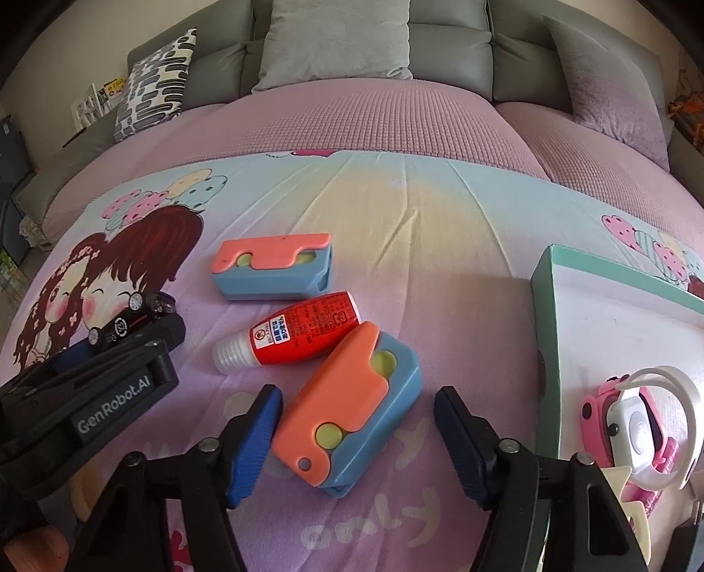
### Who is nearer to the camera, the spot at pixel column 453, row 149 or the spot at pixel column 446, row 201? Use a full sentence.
Comparing the spot at pixel column 453, row 149 and the spot at pixel column 446, row 201, the smaller distance from the camera belongs to the spot at pixel column 446, row 201.

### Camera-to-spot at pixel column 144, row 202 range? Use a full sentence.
From the lens, the spot at pixel column 144, row 202 is about 10.2 inches away.

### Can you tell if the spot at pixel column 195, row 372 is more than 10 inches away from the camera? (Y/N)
N

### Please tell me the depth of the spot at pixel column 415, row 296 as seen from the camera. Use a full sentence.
Along the camera's viewing axis, the spot at pixel column 415, row 296 is 5.9 inches out.

